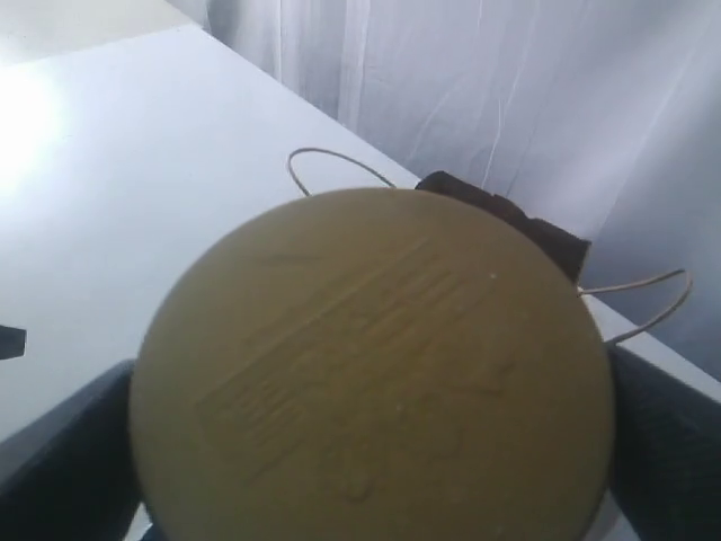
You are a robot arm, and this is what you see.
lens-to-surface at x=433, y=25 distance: 910 millimeters.
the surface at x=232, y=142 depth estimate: 959 millimeters.
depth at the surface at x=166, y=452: 80 millimeters.
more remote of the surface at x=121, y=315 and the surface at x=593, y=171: The surface at x=593, y=171.
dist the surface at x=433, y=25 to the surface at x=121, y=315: 647 millimeters.
